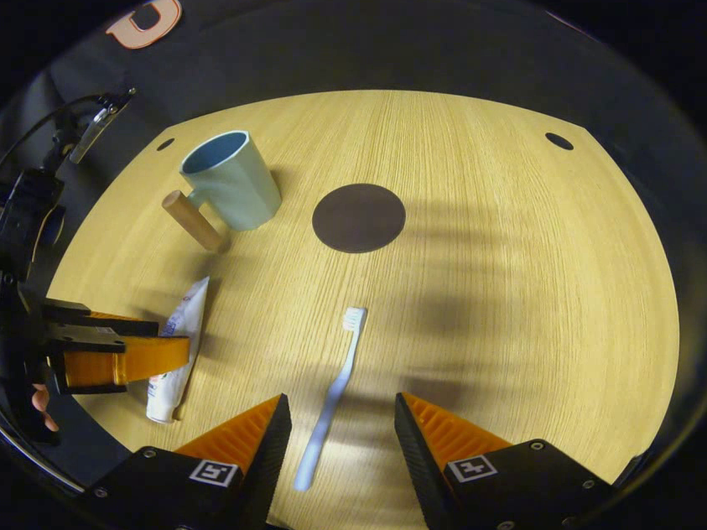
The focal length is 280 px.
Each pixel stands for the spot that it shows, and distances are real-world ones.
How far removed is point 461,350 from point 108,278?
447 millimetres

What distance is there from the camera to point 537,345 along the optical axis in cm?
17.0

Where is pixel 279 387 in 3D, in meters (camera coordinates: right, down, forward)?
(-0.056, 0.107, 0.181)

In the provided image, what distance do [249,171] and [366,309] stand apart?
170 mm

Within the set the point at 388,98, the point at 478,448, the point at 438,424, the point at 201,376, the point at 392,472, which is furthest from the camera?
the point at 388,98

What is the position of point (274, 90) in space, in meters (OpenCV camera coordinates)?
(-0.177, -0.487, 0.503)

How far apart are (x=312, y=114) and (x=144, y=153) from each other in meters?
0.46

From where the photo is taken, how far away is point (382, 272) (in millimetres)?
220

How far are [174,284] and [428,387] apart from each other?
271 mm

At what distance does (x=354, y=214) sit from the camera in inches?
9.91

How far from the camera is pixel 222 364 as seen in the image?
0.638ft

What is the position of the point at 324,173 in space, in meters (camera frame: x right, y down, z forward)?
(-0.032, -0.121, 0.293)

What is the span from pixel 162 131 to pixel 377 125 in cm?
59.7

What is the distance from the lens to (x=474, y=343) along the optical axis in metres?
0.18

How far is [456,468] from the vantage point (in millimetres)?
59

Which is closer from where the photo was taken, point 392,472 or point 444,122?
point 392,472

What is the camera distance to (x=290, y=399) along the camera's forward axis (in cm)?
17.5

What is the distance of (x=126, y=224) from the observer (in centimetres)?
32.6

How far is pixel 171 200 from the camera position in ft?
0.56

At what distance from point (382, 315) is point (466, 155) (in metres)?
0.25

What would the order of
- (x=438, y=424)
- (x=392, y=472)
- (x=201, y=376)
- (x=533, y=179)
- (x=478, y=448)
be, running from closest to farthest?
1. (x=478, y=448)
2. (x=438, y=424)
3. (x=392, y=472)
4. (x=201, y=376)
5. (x=533, y=179)

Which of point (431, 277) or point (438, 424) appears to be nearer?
point (438, 424)

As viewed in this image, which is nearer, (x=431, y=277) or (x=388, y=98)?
(x=431, y=277)
